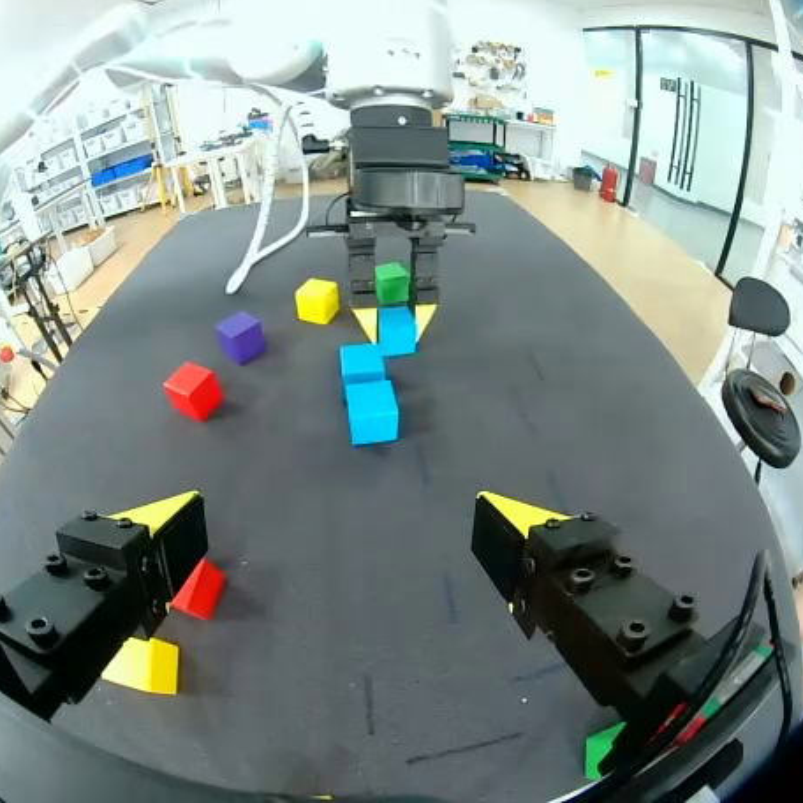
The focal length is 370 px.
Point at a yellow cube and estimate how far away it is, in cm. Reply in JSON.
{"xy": [316, 300], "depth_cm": 33.7}
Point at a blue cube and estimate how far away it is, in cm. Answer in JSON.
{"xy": [370, 402], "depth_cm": 23.6}
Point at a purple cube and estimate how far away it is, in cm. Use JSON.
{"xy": [242, 340], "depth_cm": 30.4}
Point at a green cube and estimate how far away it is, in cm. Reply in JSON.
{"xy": [390, 273], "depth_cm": 36.1}
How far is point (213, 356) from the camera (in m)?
0.327
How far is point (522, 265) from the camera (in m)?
0.427
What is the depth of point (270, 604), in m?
0.165
